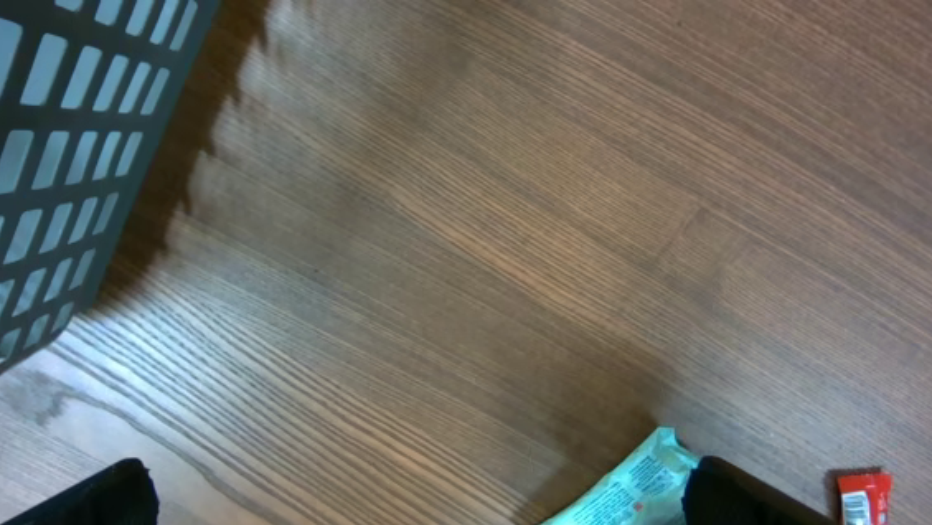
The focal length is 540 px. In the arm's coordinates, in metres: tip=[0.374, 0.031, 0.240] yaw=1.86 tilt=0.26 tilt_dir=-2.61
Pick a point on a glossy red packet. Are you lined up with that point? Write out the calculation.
Glossy red packet: pixel (863, 487)
Where the gripper would land: (446, 269)
Error right in the image ≈ 0.280 m
Error up in the image ≈ -0.141 m
Image right, in the arm's axes = (cos(yaw), sin(yaw)) = (cos(1.86), sin(1.86)) = (-0.285, 0.958)
Image up, in the arm's axes = (-sin(yaw), cos(yaw)) = (-0.958, -0.285)
Move = error right × image right + error up × image up = 0.280 × (-0.285, 0.958) + (-0.141) × (-0.958, -0.285) = (0.055, 0.308) m
Goal = tip + move = (0.374, 0.031) + (0.055, 0.308) = (0.429, 0.339) m
Length of the move = √(0.055² + 0.308²) = 0.313 m
Lined up (within 0.02 m)? 0.313 ≥ 0.02, so no
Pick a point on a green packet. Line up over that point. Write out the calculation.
Green packet: pixel (626, 517)
Where the gripper would land: (446, 269)
Error right in the image ≈ 0.120 m
Error up in the image ≈ -0.158 m
Image right, in the arm's axes = (cos(yaw), sin(yaw)) = (cos(1.86), sin(1.86)) = (-0.285, 0.958)
Image up, in the arm's axes = (-sin(yaw), cos(yaw)) = (-0.958, -0.285)
Move = error right × image right + error up × image up = 0.120 × (-0.285, 0.958) + (-0.158) × (-0.958, -0.285) = (0.117, 0.160) m
Goal = tip + move = (0.374, 0.031) + (0.117, 0.160) = (0.491, 0.191) m
Length of the move = √(0.117² + 0.160²) = 0.198 m
Lined up already (within 0.02 m)? 0.198 ≥ 0.02, so no
